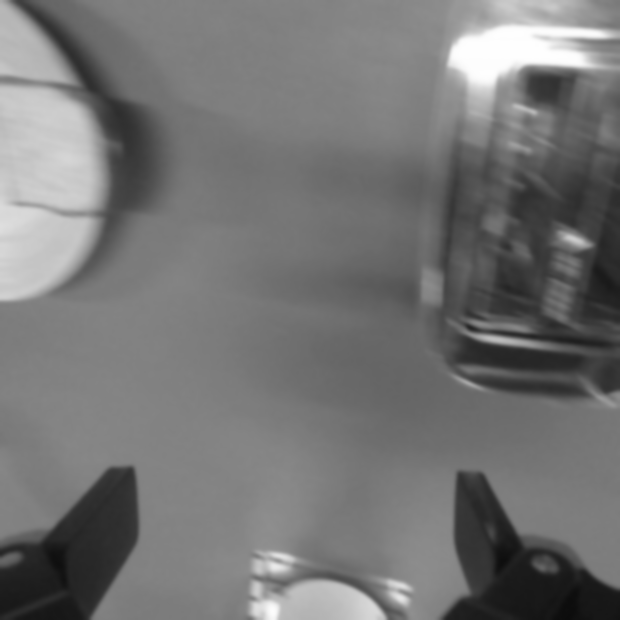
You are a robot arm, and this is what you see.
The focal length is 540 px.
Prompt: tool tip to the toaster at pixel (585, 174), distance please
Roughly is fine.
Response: 22 cm

